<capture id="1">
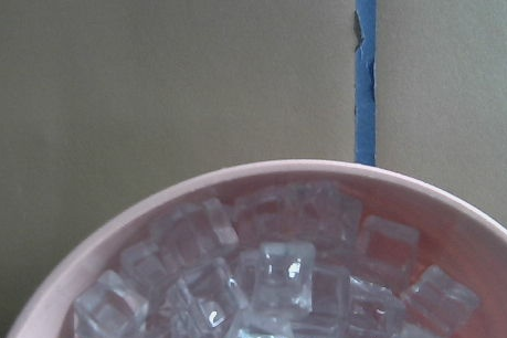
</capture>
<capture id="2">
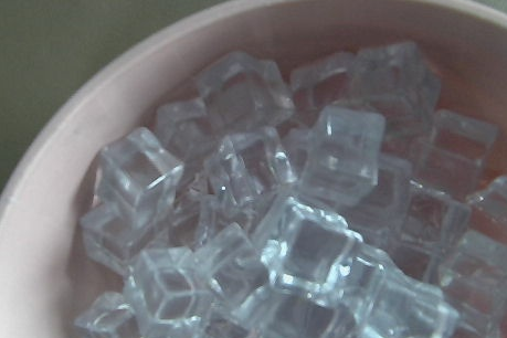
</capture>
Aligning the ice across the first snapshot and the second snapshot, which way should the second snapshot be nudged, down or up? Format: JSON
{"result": "down"}
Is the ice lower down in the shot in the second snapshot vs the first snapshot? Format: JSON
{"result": "no"}
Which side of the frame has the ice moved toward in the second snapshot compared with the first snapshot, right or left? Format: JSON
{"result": "left"}
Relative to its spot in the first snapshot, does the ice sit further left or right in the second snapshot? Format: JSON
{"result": "left"}
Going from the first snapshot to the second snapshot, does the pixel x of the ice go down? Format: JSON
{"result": "yes"}
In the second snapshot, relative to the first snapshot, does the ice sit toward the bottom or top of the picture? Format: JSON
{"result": "top"}
